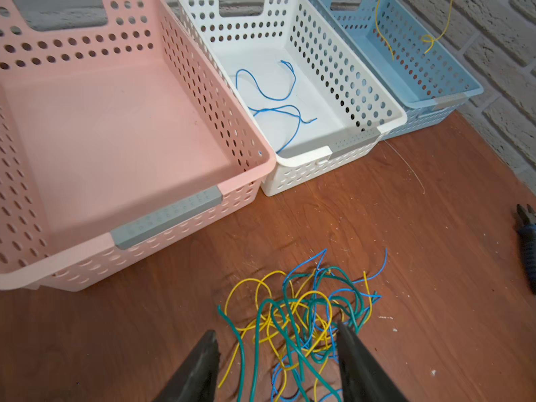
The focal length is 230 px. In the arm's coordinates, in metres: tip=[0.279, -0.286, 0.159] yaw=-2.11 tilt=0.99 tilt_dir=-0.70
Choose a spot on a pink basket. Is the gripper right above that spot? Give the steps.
Pink basket: at (118, 149)
Spot straight below the gripper: (244, 335)
Gap right in the image ≈ -0.164 m
Gap up in the image ≈ 0.182 m
Image right, in the arm's axes = (cos(yaw), sin(yaw)) = (cos(-2.11), sin(-2.11)) = (-0.513, -0.858)
Image up, in the arm's axes = (-sin(yaw), cos(yaw)) = (0.858, -0.513)
Move = gap right × image right + gap up × image up = -0.164 × (-0.513, -0.858) + 0.182 × (0.858, -0.513) = (0.240, 0.047) m
New position = tip + move = (0.279, -0.286) + (0.240, 0.047) = (0.519, -0.239) m
Distance to move = √(0.240² + 0.047²) = 0.245 m
Lined up (within 0.02 m)? 0.245 ≥ 0.02, so no
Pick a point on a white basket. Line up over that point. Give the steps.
White basket: at (339, 94)
Spot straight below the gripper: (244, 335)
Gap right in the image ≈ 0.128 m
Gap up in the image ≈ 0.329 m
Image right, in the arm's axes = (cos(yaw), sin(yaw)) = (cos(-2.11), sin(-2.11)) = (-0.513, -0.858)
Image up, in the arm's axes = (-sin(yaw), cos(yaw)) = (0.858, -0.513)
Move = gap right × image right + gap up × image up = 0.128 × (-0.513, -0.858) + 0.329 × (0.858, -0.513) = (0.217, -0.279) m
New position = tip + move = (0.279, -0.286) + (0.217, -0.279) = (0.496, -0.565) m
Distance to move = √(0.217² + (-0.279)²) = 0.353 m
Lined up before moving (within 0.02 m)? 0.353 ≥ 0.02, so no
